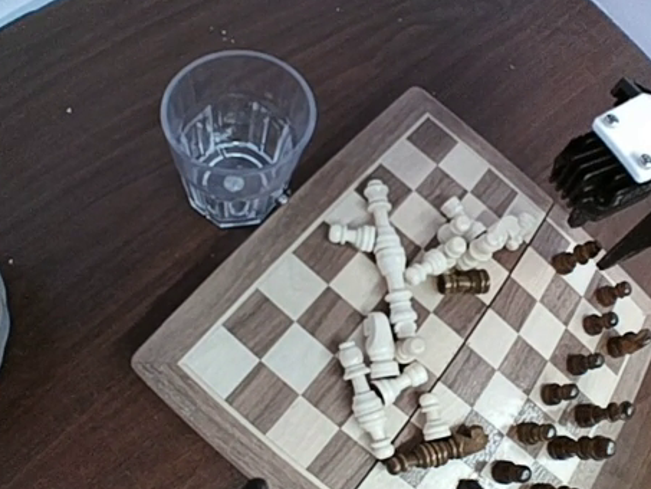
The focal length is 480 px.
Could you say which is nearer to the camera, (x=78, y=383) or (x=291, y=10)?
(x=78, y=383)

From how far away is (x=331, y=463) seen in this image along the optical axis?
25.2 centimetres

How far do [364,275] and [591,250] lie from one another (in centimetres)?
16.8

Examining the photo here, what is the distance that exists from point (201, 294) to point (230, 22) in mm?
247

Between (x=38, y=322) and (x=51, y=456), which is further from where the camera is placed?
(x=38, y=322)

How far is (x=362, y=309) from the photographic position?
0.948ft

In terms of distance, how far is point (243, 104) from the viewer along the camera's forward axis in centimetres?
29.6

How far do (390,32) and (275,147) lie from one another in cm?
18.9

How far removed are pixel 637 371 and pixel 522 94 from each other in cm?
27.2

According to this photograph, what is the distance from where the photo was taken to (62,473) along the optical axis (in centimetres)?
24.2

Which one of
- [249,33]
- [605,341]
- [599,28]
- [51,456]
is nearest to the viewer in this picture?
[51,456]

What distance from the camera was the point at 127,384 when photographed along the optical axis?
0.270 metres

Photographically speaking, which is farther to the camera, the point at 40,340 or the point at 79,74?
the point at 79,74

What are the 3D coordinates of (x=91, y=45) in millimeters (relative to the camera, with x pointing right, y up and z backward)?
(-199, 166, -354)

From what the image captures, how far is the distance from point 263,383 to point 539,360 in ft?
0.596

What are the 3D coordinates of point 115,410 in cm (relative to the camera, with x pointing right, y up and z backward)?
(-12.8, -9.9, -26.3)

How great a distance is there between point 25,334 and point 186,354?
11.4 cm

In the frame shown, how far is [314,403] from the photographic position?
0.864 ft

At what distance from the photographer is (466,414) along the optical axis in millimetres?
275

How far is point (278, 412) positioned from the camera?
0.258m

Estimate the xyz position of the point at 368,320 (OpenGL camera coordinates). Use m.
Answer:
(0.025, -0.044, -0.277)

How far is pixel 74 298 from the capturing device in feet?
0.926

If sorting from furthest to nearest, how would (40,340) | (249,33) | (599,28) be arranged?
(599,28) > (249,33) > (40,340)
